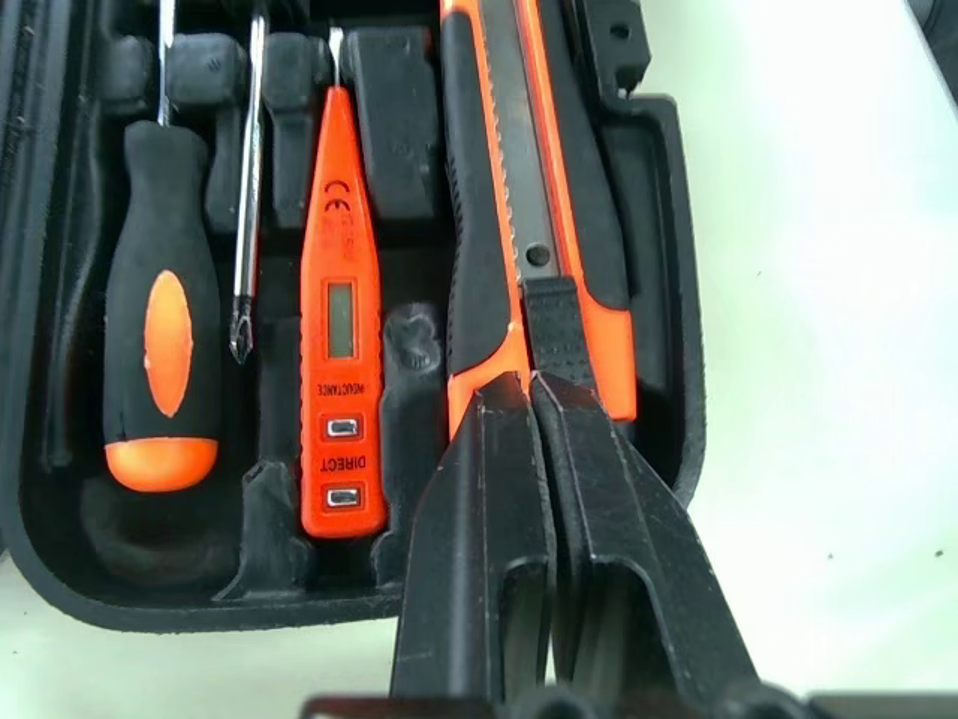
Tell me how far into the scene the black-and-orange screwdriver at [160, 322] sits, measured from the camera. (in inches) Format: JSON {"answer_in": 4.8}
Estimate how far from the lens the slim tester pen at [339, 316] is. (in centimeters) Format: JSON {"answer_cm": 12.8}
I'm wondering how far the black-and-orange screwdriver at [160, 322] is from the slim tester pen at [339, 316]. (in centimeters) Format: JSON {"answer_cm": 3.6}
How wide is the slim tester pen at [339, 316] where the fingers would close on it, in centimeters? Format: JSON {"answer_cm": 1.7}
